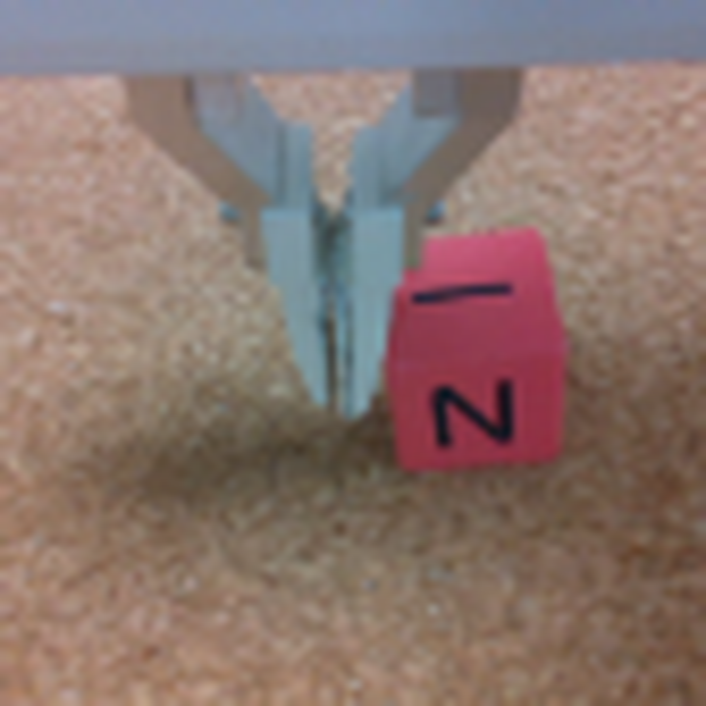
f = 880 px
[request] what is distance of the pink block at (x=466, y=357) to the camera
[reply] 16.5 centimetres
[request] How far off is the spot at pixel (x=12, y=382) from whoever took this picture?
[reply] 22.2 centimetres
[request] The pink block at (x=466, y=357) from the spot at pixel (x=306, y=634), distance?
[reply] 6.2 centimetres
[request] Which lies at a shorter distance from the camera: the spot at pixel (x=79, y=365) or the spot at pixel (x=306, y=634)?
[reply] the spot at pixel (x=306, y=634)
